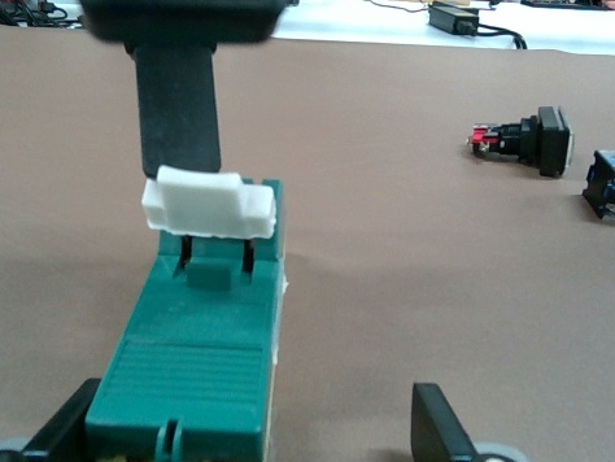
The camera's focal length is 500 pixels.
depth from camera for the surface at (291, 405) 16.2 centimeters
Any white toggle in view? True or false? True
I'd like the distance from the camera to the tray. I'd need a view that shows the tray, and this one doesn't.
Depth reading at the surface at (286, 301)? 20.6 centimeters
